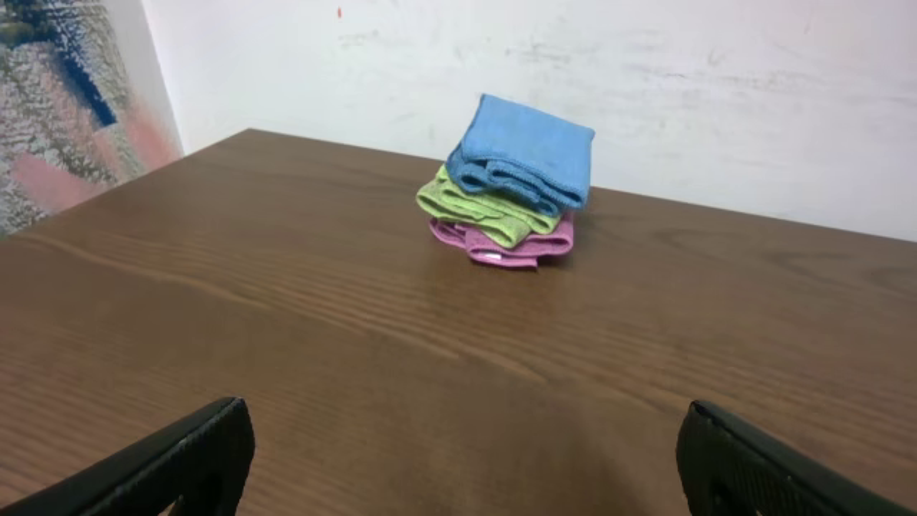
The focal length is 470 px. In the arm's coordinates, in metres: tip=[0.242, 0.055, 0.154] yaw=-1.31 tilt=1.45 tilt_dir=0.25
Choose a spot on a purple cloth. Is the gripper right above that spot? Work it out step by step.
Purple cloth: pixel (460, 235)
Where the gripper would land: below the picture
Gap right in the picture ≈ 0.008 m
Gap up in the picture ≈ 0.327 m
Picture right, in the arm's axes = (cos(yaw), sin(yaw)) = (cos(-1.31), sin(-1.31)) = (0.258, -0.966)
Picture up, in the arm's axes = (-sin(yaw), cos(yaw)) = (0.966, 0.258)
Move = gap right × picture right + gap up × picture up = 0.008 × (0.258, -0.966) + 0.327 × (0.966, 0.258) = (0.318, 0.077) m
Goal = tip + move = (0.242, 0.055) + (0.318, 0.077) = (0.560, 0.132) m
Length of the move = √(0.318² + 0.077²) = 0.327 m
Lined up (within 0.02 m)? 0.327 ≥ 0.02, so no
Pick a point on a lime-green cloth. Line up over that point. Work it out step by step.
Lime-green cloth: pixel (505, 220)
Where the gripper would land: below the picture
Gap right in the picture ≈ 0.044 m
Gap up in the picture ≈ 0.298 m
Picture right, in the arm's axes = (cos(yaw), sin(yaw)) = (cos(-1.31), sin(-1.31)) = (0.258, -0.966)
Picture up, in the arm's axes = (-sin(yaw), cos(yaw)) = (0.966, 0.258)
Move = gap right × picture right + gap up × picture up = 0.044 × (0.258, -0.966) + 0.298 × (0.966, 0.258) = (0.299, 0.034) m
Goal = tip + move = (0.242, 0.055) + (0.299, 0.034) = (0.541, 0.089) m
Length of the move = √(0.299² + 0.034²) = 0.301 m
Lined up before the move (within 0.02 m)? 0.301 ≥ 0.02, so no
